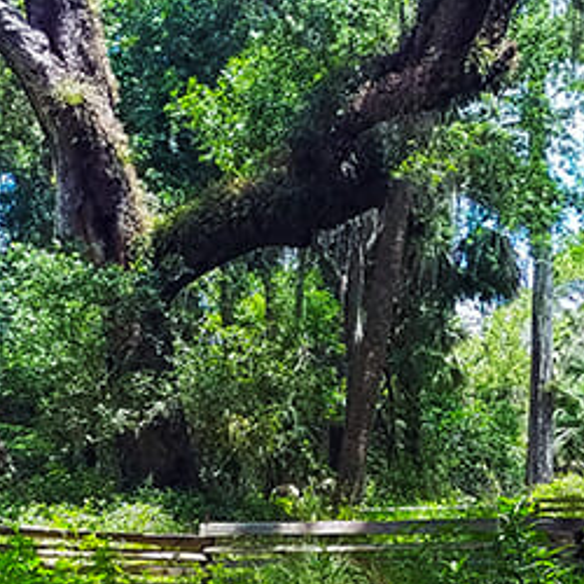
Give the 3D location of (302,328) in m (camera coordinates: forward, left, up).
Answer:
(21.97, -0.18, -0.66)

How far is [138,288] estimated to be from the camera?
16.8m

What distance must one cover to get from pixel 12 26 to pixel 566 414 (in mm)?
18717

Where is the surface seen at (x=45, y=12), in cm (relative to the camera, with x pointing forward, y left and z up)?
(1830, 366, 411)

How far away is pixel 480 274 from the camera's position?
25028 millimetres

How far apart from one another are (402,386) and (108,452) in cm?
925

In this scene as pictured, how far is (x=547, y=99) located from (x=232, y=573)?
1506 centimetres

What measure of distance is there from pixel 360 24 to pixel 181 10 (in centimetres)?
536

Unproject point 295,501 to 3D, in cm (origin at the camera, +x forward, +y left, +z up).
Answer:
(1770, -5, -305)

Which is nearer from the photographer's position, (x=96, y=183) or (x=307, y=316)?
(x=96, y=183)

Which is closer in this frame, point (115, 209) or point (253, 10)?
point (115, 209)

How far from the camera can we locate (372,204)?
17963 millimetres

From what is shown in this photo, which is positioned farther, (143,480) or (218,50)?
(218,50)

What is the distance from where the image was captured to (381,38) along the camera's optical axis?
724 inches

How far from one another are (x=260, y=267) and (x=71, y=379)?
569cm

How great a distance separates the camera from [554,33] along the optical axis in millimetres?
21877

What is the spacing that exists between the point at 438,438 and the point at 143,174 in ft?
28.8

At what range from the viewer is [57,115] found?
57.4 ft

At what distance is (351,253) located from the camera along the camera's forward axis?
22.1 meters

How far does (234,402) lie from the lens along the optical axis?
16.7 metres

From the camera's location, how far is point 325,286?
83.2ft
